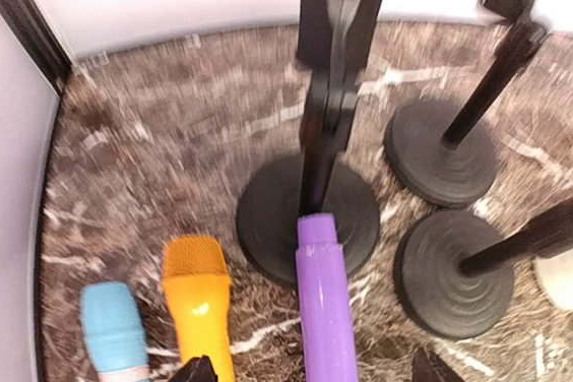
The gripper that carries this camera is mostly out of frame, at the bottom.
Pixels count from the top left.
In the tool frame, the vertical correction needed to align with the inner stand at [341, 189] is 1 inch down.
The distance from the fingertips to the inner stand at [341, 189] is 7 inches.
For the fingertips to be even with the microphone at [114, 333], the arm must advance 3 inches.
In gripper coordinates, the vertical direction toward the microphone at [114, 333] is down.
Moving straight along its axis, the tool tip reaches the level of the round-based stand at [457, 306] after 5 inches.
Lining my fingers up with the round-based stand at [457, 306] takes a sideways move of 4 inches right.
